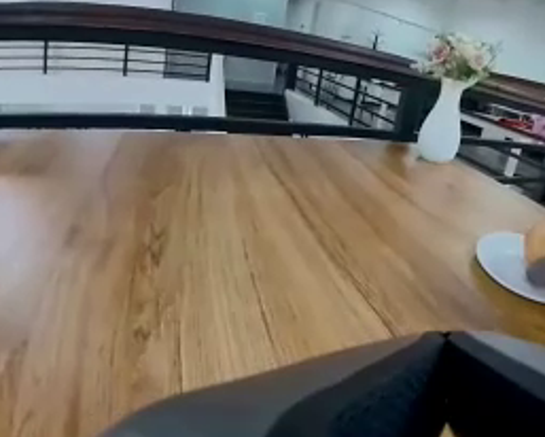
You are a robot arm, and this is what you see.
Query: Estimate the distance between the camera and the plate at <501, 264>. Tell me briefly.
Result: 31.3 cm from the camera.
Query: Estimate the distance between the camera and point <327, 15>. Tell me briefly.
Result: 552.3 cm from the camera.
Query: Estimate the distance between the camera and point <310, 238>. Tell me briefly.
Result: 38.0 cm from the camera.
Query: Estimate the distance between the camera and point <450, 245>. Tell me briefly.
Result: 36.9 cm from the camera.
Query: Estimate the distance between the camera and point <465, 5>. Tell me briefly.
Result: 434.8 cm from the camera.
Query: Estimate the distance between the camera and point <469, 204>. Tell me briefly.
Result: 47.8 cm from the camera.
